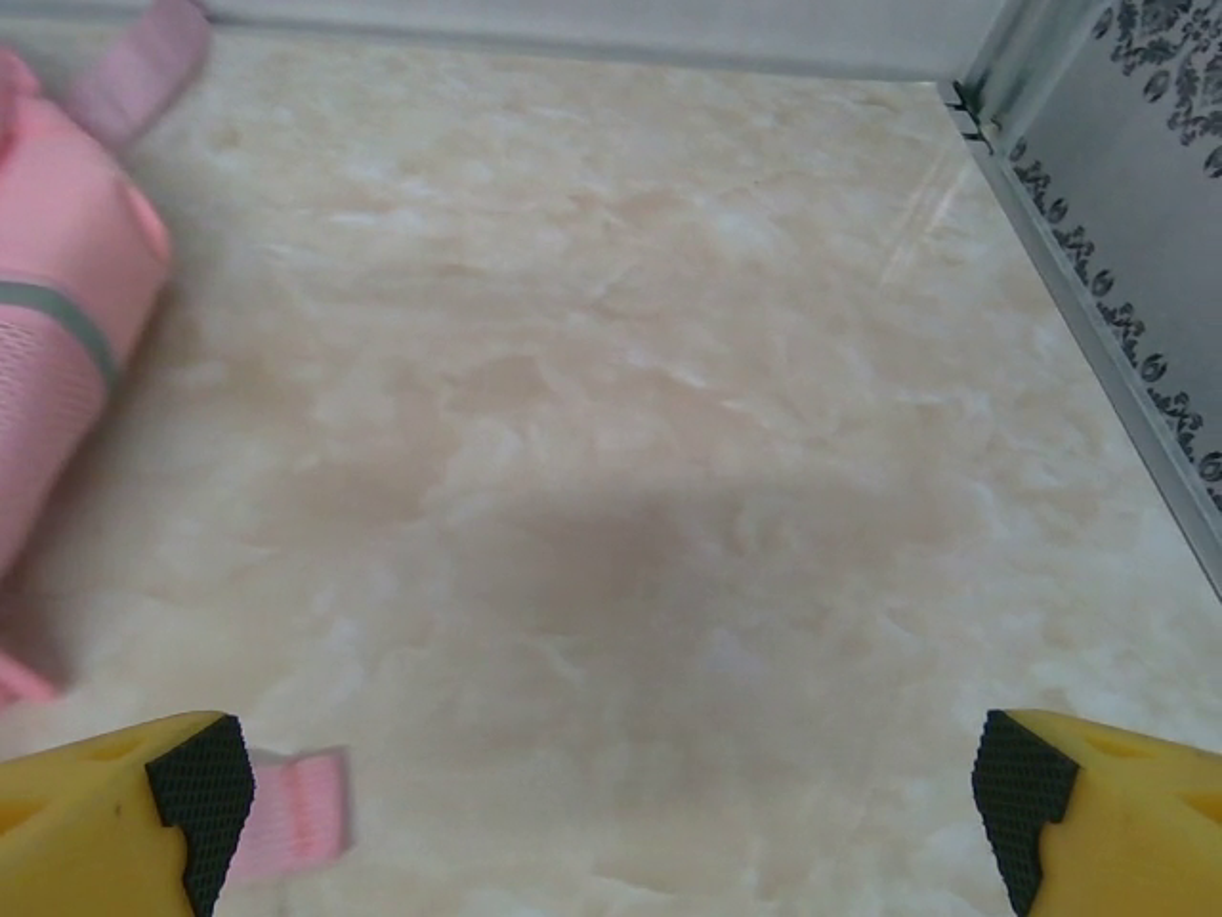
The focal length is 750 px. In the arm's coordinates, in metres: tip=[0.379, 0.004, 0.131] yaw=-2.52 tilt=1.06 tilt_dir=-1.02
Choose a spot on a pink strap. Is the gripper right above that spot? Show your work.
Pink strap: pixel (117, 100)
Spot straight below the gripper: (557, 869)
Offset right in the image ≈ -0.202 m
Offset up in the image ≈ 0.291 m
Image right, in the arm's axes = (cos(yaw), sin(yaw)) = (cos(-2.52), sin(-2.52)) = (-0.813, -0.582)
Image up, in the arm's axes = (-sin(yaw), cos(yaw)) = (0.582, -0.813)
Move = offset right × image right + offset up × image up = -0.202 × (-0.813, -0.582) + 0.291 × (0.582, -0.813) = (0.334, -0.119) m
Target = tip + move = (0.379, 0.004) + (0.334, -0.119) = (0.713, -0.115) m
Length of the move = √(0.334² + (-0.119)²) = 0.355 m
Lined up (within 0.02 m)? 0.355 ≥ 0.02, so no
